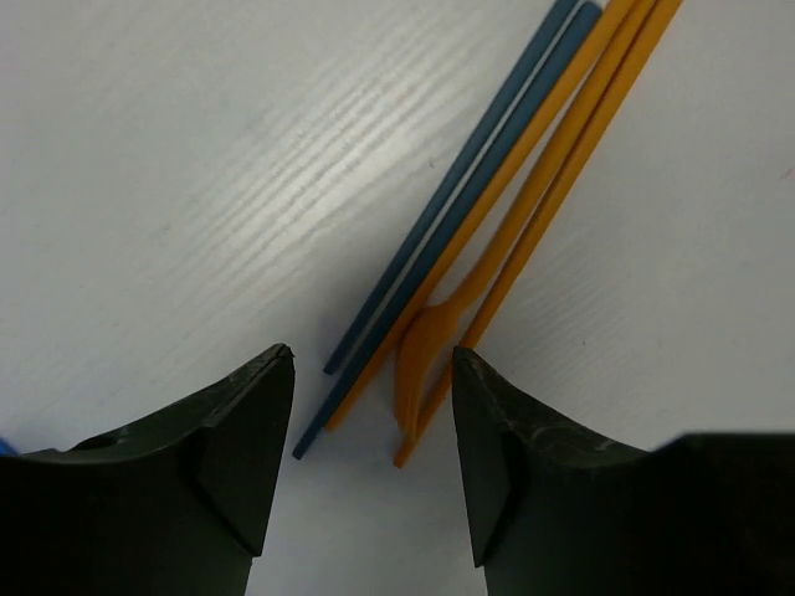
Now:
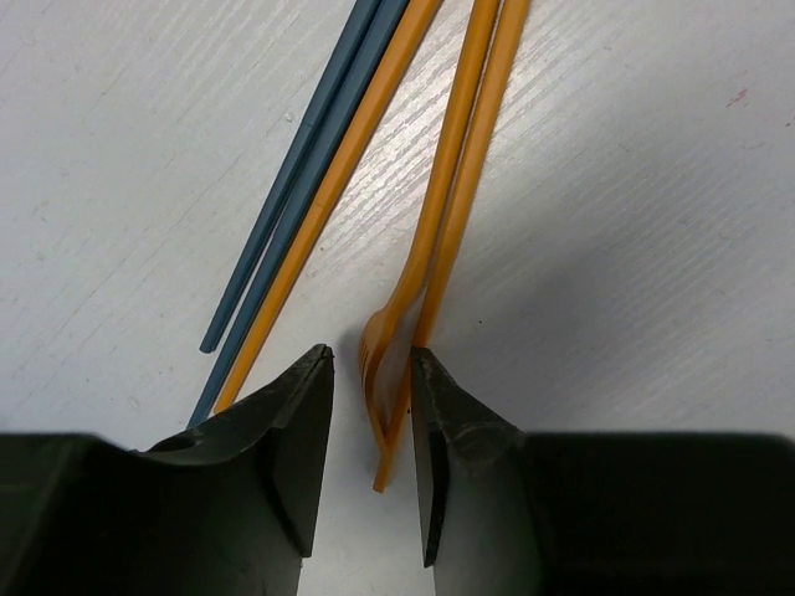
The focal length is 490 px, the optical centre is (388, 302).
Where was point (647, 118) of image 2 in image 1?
[725, 184]
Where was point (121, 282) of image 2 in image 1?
[244, 306]
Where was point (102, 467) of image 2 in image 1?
on the gripper
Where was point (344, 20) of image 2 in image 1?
[494, 85]
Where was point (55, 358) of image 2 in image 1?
[156, 383]
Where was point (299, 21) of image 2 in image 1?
[454, 81]
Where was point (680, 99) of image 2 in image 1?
[749, 171]
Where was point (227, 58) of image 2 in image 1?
[382, 106]
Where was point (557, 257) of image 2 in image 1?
[651, 289]
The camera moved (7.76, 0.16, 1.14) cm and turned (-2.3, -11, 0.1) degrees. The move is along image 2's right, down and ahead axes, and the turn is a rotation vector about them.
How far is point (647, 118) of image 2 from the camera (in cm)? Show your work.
Same point in image 1: (725, 184)
Lens distortion: small
Without the rotation = (725, 184) rotated by (2.3, 11, -0.1) degrees = (892, 139)
Shift in x = 892 − 647 = 245 px
Pixels from centre = 892 − 388 = 504 px
Depth = (focal length × move right − pixels from centre × move ahead) ÷ shift = (490 × 7.76 − 504 × 1.14) ÷ 245 = (3802.4 − 574.56) ÷ 245 = 3227.84 ÷ 245 = 13.2 cm
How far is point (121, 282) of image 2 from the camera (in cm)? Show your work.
Same point in image 1: (244, 306)
Lens distortion: small
Without the rotation = (244, 306) rotated by (2.3, 11, -0.1) degrees = (342, 287)
Shift in x = 342 − 121 = 221 px
Pixels from centre = 342 − 388 = -46 px
Depth = (focal length × move right − pixels from centre × move ahead) ÷ shift = (490 × 7.76 − (-46) × 1.14) ÷ 221 = (3802.4 − (-52.44)) ÷ 221 = 3854.84 ÷ 221 = 17.4 cm
